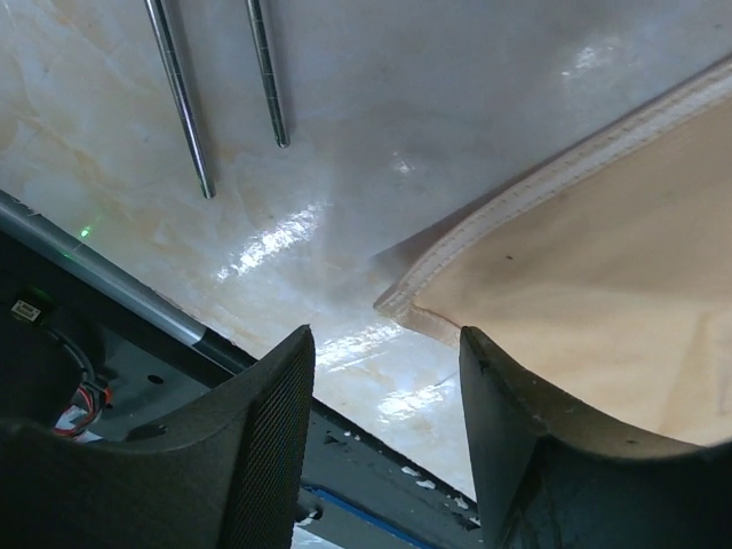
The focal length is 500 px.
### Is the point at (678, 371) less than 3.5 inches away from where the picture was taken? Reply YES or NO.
NO

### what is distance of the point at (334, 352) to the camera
7.2 inches or so.

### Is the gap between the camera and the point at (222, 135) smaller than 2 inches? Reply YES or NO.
NO

